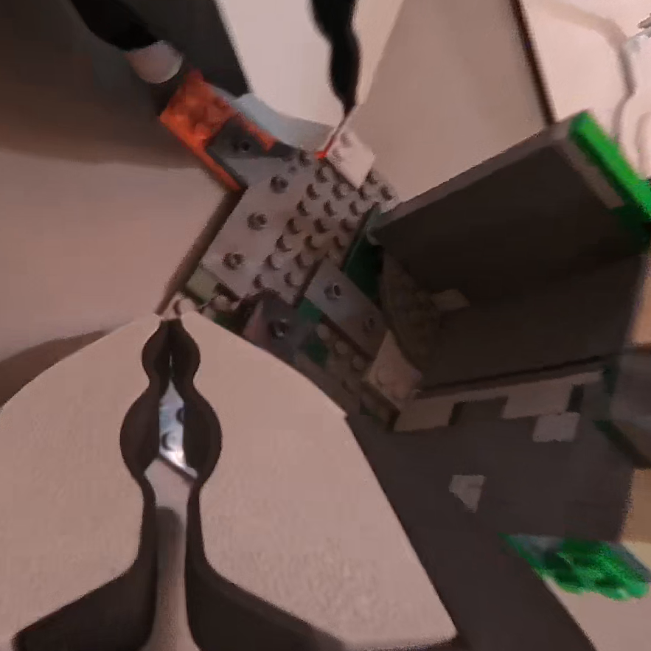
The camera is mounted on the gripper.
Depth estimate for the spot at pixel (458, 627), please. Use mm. Around 69 millimetres.
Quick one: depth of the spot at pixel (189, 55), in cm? 12.0 centimetres from the camera.
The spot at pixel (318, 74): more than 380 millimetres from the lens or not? Nope.
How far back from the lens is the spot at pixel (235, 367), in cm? 10.6 centimetres.
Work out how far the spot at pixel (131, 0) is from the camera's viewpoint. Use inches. 4.1 inches, roughly.
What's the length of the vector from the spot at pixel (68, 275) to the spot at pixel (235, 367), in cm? 6.2 centimetres or so.
